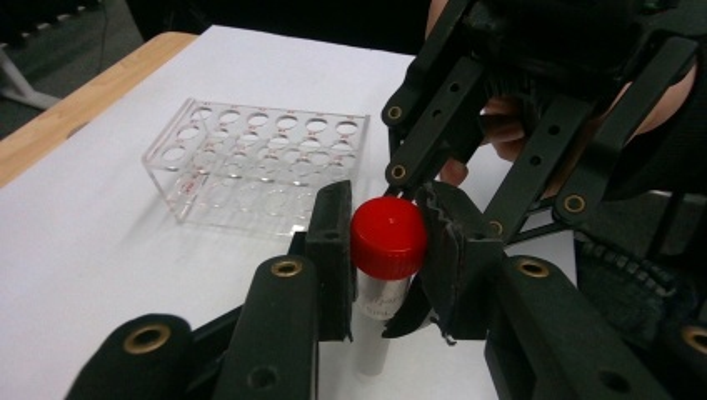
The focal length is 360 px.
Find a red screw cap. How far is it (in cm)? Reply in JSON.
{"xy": [387, 235], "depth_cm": 8.6}
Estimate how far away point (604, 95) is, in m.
0.105
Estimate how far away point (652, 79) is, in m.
0.097
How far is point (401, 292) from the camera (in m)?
0.097
